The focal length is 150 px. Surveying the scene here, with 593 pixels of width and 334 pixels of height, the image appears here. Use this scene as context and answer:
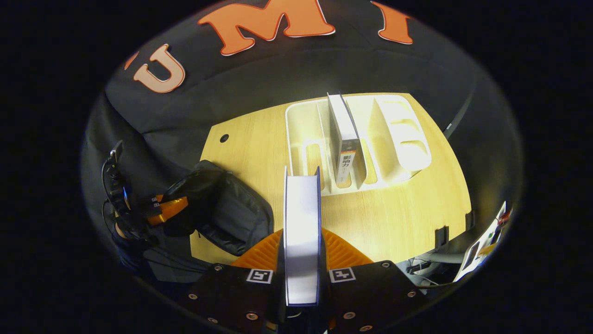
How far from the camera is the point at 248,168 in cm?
55.1

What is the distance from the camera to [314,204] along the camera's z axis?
0.436ft

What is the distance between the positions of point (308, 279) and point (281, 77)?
617 mm

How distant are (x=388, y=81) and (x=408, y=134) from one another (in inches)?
14.71

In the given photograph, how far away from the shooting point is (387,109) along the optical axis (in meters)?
0.301

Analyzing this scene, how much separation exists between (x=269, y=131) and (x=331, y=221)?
456mm

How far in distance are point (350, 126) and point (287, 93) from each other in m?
0.447

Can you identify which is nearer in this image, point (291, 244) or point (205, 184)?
point (291, 244)

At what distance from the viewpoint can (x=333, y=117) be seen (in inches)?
11.25

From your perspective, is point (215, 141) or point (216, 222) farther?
point (215, 141)

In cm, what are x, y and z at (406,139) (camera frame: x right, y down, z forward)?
(25.3, -8.2, 27.3)

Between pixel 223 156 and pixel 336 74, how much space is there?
0.614 metres

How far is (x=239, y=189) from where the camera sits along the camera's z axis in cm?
44.7

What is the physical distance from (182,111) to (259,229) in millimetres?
730

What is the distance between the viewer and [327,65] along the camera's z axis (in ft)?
1.273

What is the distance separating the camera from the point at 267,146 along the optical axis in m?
0.567

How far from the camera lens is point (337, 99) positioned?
28.5 cm

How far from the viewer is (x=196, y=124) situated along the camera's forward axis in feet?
2.205

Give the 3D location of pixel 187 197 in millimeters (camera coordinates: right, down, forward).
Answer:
(-271, 73, 288)

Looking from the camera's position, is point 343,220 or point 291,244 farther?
point 343,220

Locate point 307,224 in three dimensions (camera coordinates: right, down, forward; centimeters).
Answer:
(0.8, 5.3, 12.4)

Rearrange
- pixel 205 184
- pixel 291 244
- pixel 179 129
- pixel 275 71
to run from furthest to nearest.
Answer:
pixel 179 129 → pixel 275 71 → pixel 205 184 → pixel 291 244

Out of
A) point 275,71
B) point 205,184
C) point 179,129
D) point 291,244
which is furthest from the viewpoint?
point 179,129
